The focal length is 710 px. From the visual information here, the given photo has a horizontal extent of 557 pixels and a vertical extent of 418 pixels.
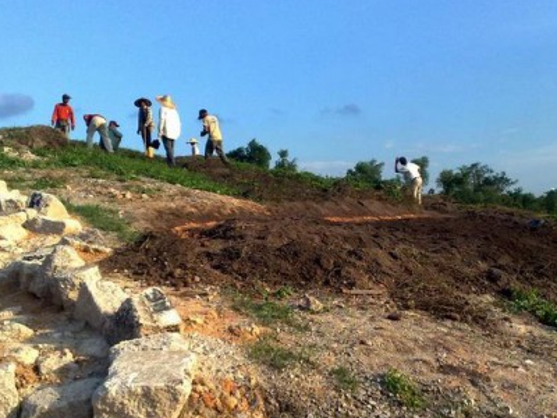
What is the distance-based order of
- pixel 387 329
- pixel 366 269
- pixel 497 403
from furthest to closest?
pixel 366 269 > pixel 387 329 > pixel 497 403

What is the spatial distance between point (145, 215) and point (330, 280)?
3656 mm

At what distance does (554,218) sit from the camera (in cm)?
1688

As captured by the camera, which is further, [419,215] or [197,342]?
[419,215]

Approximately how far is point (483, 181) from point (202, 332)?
2164cm

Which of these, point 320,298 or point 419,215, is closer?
point 320,298

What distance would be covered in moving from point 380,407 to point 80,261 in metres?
3.23

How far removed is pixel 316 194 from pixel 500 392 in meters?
10.6

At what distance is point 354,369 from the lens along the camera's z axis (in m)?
4.89

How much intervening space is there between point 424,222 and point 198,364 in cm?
826

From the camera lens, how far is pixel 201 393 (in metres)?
4.37

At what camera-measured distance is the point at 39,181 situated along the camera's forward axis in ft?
36.7

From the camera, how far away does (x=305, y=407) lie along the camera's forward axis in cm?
442

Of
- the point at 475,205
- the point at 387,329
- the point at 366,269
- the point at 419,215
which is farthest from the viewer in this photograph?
the point at 475,205

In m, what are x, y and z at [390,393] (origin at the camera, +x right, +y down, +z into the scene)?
(0.74, 1.21, 4.60)

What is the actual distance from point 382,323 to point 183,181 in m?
7.53

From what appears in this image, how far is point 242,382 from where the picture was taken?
4561mm

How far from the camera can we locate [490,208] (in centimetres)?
1783

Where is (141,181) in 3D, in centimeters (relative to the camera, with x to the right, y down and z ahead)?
(-228, -45, 1184)

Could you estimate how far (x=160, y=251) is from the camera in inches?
299

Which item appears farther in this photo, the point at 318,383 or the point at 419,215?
the point at 419,215

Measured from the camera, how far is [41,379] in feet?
15.1

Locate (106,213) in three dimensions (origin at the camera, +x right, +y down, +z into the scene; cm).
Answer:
(-230, 7, 950)
